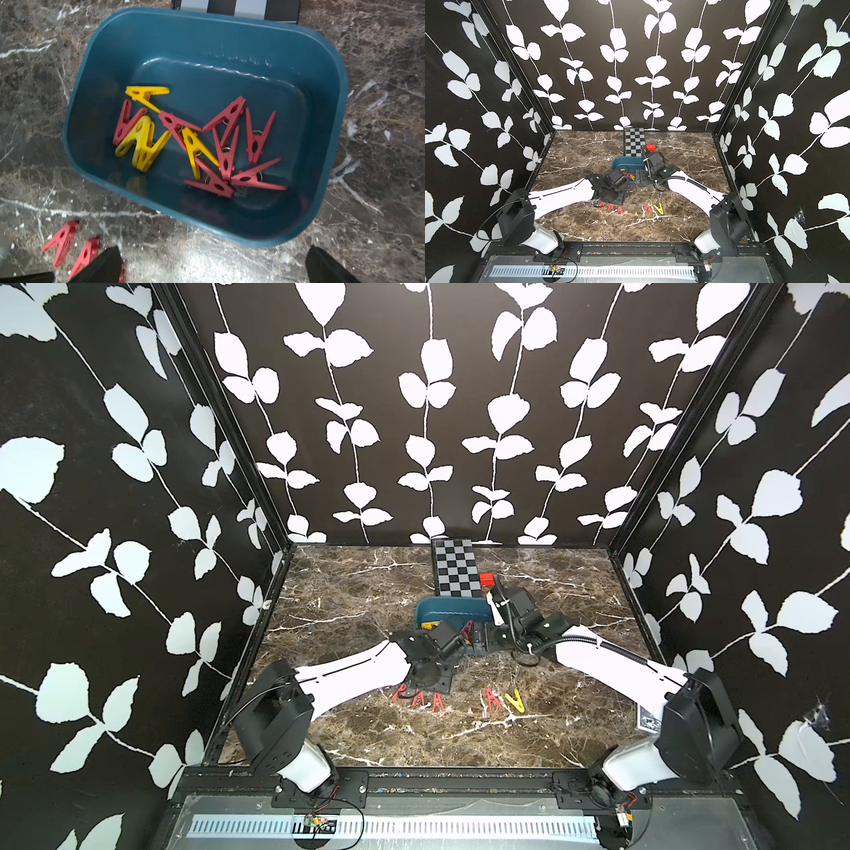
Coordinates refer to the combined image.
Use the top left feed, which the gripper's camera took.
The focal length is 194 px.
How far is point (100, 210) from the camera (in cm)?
25.4
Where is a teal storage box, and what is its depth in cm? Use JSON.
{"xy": [207, 43], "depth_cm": 20.1}
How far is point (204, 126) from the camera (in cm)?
22.9
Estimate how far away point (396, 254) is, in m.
0.176
